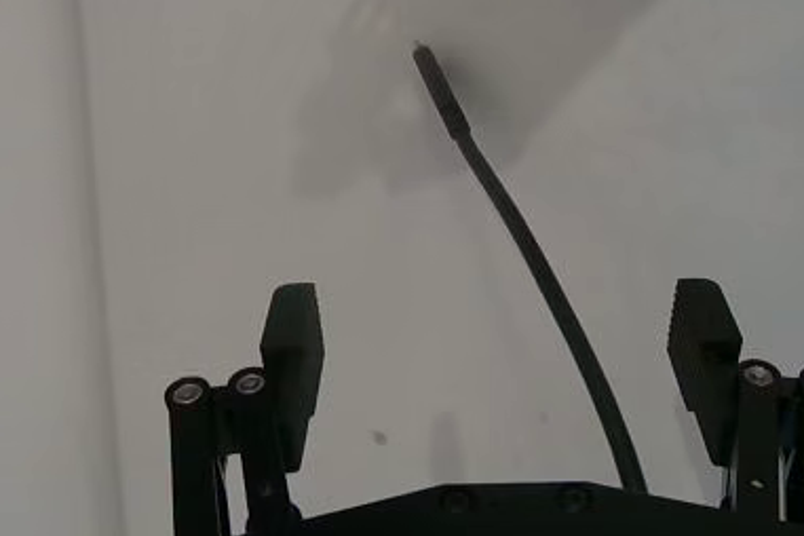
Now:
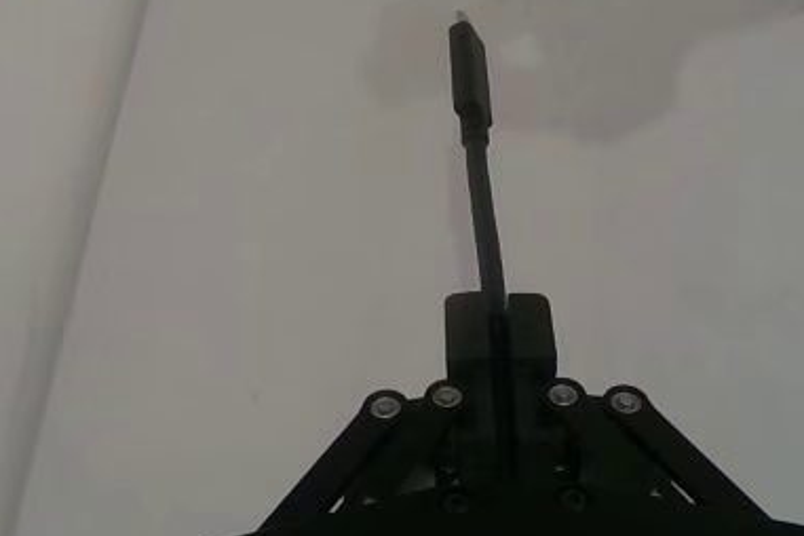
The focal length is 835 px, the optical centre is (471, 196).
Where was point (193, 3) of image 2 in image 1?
[118, 152]
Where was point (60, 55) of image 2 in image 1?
[24, 241]
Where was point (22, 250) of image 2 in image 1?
[51, 421]
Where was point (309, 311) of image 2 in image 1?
hidden
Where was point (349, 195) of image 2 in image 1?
[290, 273]
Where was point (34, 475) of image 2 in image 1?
out of view
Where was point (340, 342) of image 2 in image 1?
[325, 406]
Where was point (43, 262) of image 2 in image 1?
[74, 425]
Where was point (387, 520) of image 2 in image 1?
on the gripper
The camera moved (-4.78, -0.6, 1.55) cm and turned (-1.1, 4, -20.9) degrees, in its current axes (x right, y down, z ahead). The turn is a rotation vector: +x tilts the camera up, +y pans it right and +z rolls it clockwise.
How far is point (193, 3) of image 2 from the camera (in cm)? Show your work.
In image 1: (118, 152)
Lens distortion: small
With the camera's turn undone = (118, 152) rotated by (1.1, -4, 20.9) degrees = (91, -3)
Disparity in x = 91 - 193 = -102 px
Pixels from centre = 91 - 471 = -380 px
Depth = (focal length * move right - pixels from centre * move ahead) / disparity = (835 * (-4.78) - (-380) * 1.55) / (-102) = (-3991.3 - (-589)) / (-102) = -3402.3 / (-102) = 33.4 cm
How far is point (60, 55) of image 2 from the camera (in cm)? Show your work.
In image 1: (24, 241)
Lens distortion: small
With the camera's turn undone = (24, 241) rotated by (1.1, -4, 20.9) degrees = (-36, 47)
Disparity in x = -36 - 60 = -96 px
Pixels from centre = -36 - 471 = -507 px
Depth = (focal length * move right - pixels from centre * move ahead) / disparity = (835 * (-4.78) - (-507) * 1.55) / (-96) = (-3991.3 - (-785.85)) / (-96) = -3205.45 / (-96) = 33.4 cm
